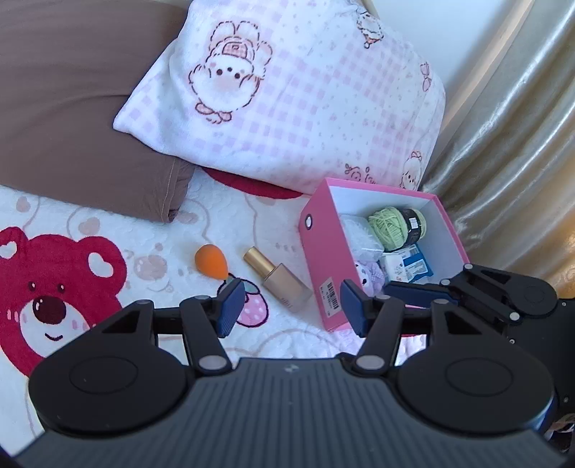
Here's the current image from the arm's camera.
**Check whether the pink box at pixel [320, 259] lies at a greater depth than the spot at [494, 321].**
Yep

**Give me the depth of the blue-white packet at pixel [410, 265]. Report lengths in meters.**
0.478 meters

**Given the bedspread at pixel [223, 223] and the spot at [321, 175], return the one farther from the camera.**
The spot at [321, 175]

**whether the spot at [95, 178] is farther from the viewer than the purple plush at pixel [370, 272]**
Nope

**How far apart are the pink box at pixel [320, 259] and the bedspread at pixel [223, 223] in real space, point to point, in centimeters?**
15.5 centimeters

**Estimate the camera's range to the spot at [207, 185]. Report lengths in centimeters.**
42.4 centimeters

